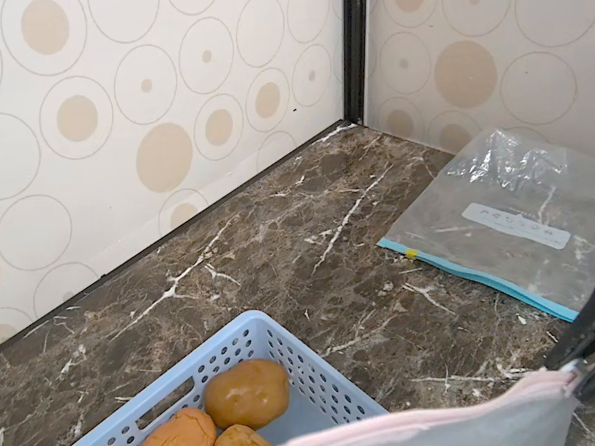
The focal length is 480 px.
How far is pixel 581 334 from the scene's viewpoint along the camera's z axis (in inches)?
8.54

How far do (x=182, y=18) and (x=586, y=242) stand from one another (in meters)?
0.60

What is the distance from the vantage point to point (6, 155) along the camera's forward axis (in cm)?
55.6

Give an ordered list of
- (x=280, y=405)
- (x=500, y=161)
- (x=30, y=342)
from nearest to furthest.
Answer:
1. (x=280, y=405)
2. (x=30, y=342)
3. (x=500, y=161)

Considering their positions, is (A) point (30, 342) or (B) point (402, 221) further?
(B) point (402, 221)

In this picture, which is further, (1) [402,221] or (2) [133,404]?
(1) [402,221]

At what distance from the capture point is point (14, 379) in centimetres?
54.8

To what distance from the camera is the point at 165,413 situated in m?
0.45

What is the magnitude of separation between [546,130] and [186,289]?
0.59 m

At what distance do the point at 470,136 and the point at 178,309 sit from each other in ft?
1.92

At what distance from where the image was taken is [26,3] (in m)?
0.52

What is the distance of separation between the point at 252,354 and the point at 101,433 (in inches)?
6.84

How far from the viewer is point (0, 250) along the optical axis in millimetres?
586

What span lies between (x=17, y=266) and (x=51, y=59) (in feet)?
0.86

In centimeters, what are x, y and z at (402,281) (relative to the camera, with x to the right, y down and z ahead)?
(12.7, 7.2, 63.6)

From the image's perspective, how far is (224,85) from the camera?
77.7 cm

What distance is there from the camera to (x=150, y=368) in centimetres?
55.2

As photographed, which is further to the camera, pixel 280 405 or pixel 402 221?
pixel 402 221

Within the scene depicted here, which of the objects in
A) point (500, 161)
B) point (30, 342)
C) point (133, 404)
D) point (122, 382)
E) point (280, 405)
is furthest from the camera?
point (500, 161)

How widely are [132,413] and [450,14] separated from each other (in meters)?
0.73

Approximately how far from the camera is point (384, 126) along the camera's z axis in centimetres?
101.9

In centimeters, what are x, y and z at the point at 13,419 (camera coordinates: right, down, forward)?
(-32.9, 21.3, 50.4)

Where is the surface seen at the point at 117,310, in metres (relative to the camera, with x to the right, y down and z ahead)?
(-0.249, 0.113, 0.626)
